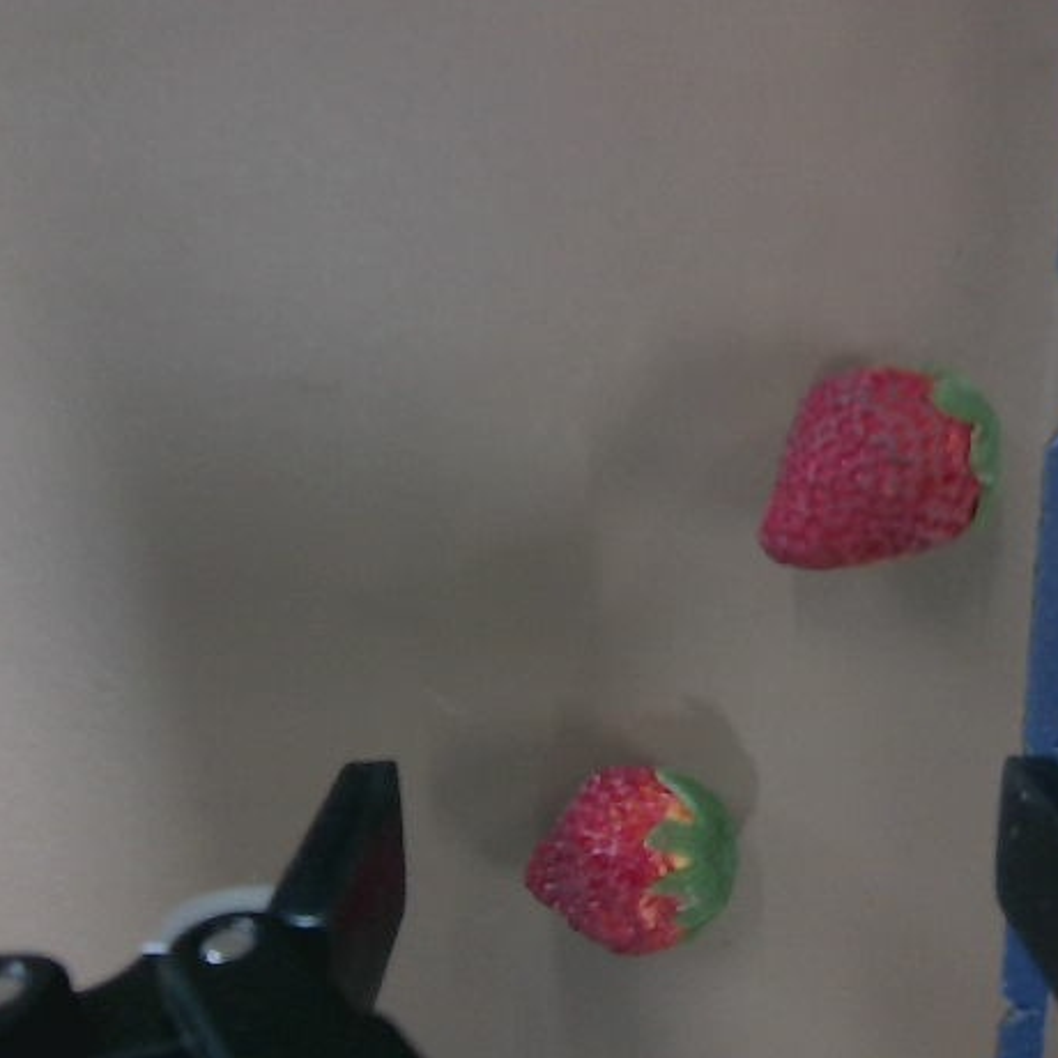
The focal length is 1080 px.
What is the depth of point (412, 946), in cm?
21.2
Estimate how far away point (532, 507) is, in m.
0.19
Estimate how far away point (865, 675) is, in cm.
19.6
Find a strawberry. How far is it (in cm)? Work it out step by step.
Pixel: (635, 865)
Edges: (587, 934), (697, 785)
Apparent size = √((697 − 587)² + (934 − 785)²) = 185 px
True size ≈ 3.1 cm
Depth = focal length × true size ÷ apparent size = 1080 × 3.1 ÷ 185 = 18.1 cm
